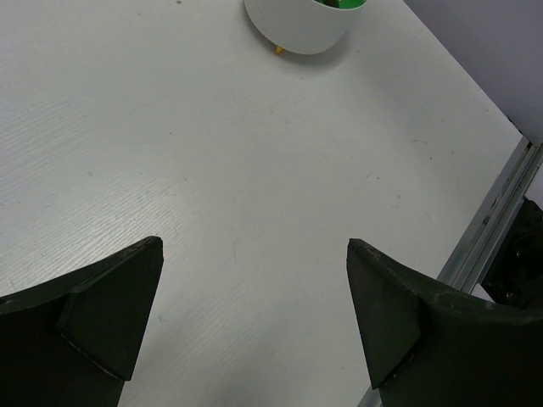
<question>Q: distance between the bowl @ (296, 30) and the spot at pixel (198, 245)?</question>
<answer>28.1 cm</answer>
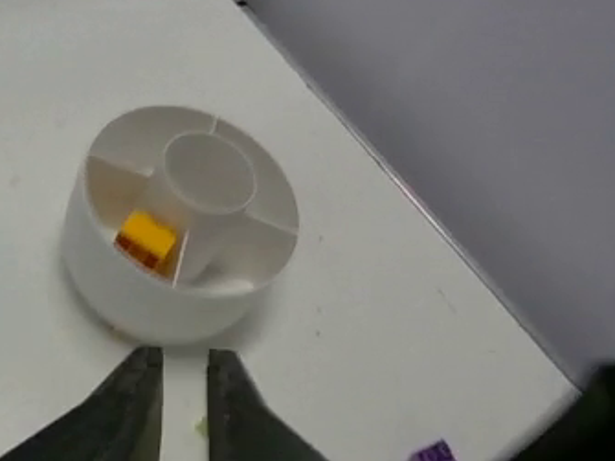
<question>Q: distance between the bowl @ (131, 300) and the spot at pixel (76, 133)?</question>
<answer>19.0 cm</answer>
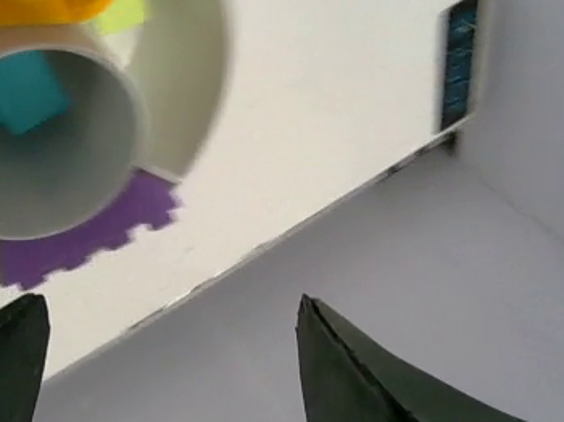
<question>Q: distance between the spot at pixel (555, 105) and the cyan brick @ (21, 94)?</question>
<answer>36.5 cm</answer>
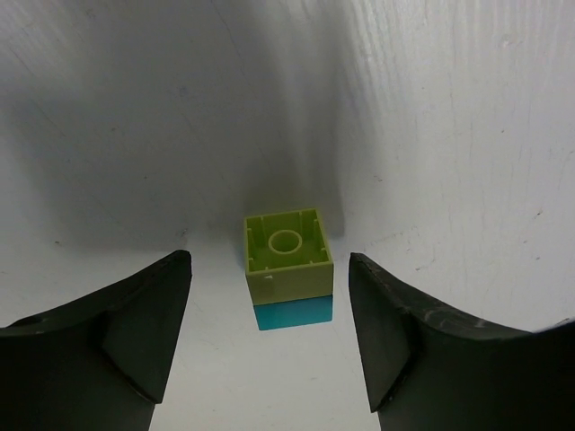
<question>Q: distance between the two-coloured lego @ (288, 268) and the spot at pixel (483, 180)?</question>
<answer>9.4 cm</answer>
